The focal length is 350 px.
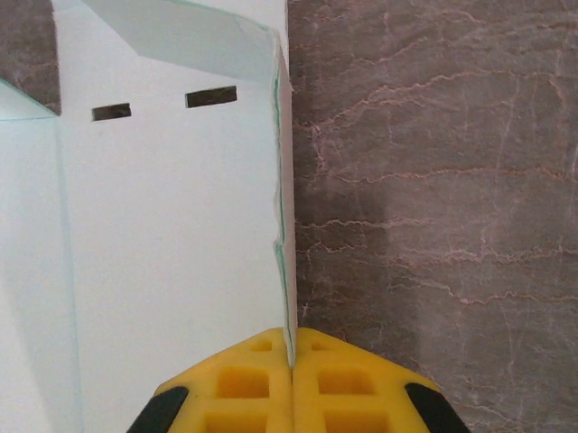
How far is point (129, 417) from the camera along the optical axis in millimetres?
149

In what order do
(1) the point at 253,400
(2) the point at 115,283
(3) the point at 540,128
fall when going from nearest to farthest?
(1) the point at 253,400, (3) the point at 540,128, (2) the point at 115,283

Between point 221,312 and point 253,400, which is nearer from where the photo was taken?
point 253,400

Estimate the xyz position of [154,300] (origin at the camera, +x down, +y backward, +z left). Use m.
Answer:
(0.037, -0.147, 0.058)

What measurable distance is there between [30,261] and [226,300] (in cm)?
9.4

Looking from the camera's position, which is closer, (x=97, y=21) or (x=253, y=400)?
(x=253, y=400)

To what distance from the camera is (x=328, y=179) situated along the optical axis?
13.9cm

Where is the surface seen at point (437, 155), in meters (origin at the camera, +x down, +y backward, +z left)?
(-0.022, -0.133, -0.055)

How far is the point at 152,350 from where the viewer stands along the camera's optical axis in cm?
14.8

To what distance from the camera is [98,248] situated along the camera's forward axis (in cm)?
15.2

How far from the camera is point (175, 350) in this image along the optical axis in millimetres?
146

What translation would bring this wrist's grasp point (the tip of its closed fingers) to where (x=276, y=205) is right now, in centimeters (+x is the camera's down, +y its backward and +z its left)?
(-3.8, -3.8, 0.6)

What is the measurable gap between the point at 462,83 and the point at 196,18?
105 millimetres

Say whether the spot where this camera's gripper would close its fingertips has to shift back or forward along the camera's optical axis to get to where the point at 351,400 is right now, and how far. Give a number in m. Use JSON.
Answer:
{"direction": "back", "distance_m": 0.033}

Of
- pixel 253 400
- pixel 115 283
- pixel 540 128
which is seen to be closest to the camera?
pixel 253 400

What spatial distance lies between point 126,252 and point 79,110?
0.220 feet

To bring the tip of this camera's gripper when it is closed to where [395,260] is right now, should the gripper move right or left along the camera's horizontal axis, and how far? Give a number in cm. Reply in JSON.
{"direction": "right", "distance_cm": 3.9}

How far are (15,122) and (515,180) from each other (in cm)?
21.4

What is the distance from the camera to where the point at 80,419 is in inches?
6.02

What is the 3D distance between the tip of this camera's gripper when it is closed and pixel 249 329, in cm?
5.1

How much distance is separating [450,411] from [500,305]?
8.9 centimetres

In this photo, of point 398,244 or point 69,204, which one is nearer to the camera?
point 398,244

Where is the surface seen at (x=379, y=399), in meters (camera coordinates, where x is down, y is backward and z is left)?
(0.032, -0.060, -0.015)

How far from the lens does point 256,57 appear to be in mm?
135

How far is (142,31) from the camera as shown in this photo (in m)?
0.144

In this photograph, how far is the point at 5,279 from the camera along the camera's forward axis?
0.525 feet

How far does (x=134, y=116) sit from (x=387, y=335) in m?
0.137
